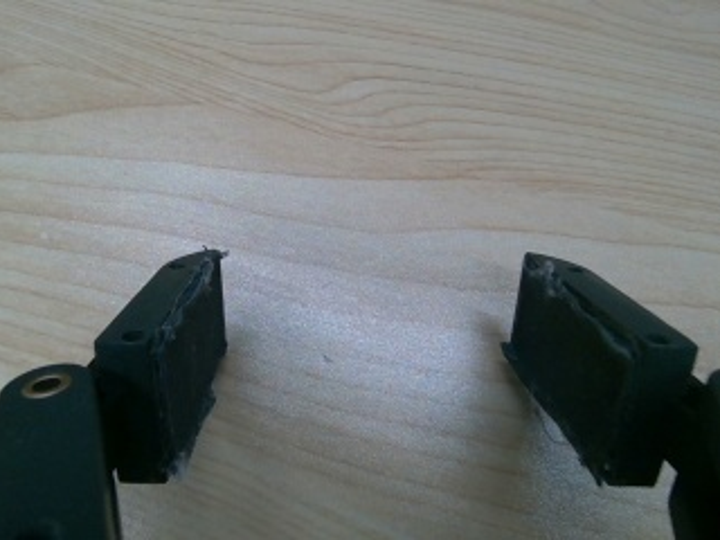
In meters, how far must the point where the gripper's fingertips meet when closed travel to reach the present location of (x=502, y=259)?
0.033

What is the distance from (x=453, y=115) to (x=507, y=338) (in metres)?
0.067

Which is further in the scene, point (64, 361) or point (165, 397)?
point (64, 361)

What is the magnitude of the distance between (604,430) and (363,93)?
0.358ft

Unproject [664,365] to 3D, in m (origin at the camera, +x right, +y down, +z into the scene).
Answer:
(0.038, 0.012, 0.064)

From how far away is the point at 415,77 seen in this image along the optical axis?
0.482 feet

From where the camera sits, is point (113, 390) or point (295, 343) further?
point (295, 343)

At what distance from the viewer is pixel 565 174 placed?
0.433 feet

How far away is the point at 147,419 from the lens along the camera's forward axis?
0.063 meters

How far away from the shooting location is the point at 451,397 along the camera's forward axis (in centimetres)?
10.2

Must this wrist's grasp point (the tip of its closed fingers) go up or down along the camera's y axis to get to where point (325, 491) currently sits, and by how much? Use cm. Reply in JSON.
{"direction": "down", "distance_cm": 3.5}

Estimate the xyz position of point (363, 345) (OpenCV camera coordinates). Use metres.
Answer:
(0.001, 0.016, 0.106)

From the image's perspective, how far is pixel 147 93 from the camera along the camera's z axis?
0.454 ft

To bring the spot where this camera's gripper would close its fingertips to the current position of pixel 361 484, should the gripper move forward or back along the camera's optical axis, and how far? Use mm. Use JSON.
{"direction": "back", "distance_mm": 20}

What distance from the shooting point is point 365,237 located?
119mm

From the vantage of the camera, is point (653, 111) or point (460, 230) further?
point (653, 111)

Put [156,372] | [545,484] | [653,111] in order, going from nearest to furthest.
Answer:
1. [156,372]
2. [545,484]
3. [653,111]

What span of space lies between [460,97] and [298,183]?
0.183 ft

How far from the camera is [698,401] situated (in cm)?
6.5

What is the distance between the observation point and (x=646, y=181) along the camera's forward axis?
132mm

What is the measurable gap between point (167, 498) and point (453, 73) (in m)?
0.134

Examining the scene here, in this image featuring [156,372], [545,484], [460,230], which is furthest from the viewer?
[460,230]

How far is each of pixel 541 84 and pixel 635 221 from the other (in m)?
0.051

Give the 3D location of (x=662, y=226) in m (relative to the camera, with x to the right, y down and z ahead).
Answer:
(0.075, -0.011, 0.126)

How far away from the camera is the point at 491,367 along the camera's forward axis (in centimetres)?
10.5

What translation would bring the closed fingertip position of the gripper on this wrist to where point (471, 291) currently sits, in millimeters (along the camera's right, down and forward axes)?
(23, -2, 1)
